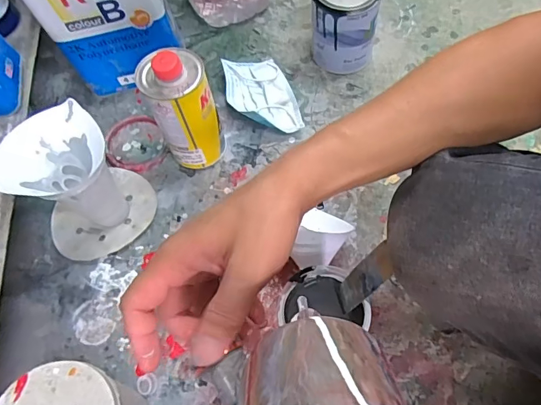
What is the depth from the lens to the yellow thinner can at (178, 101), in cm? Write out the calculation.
Opposite edges: (160, 49), (200, 170)
Physical span across the view ≈ 17.6 cm
Apparent span = √((200 − 160)² + (170 − 49)²) = 127 px
Focal length ≈ 440 px
Distance = focal length × physical span / apparent span = 440 × 17.6 / 127 = 61.0 cm
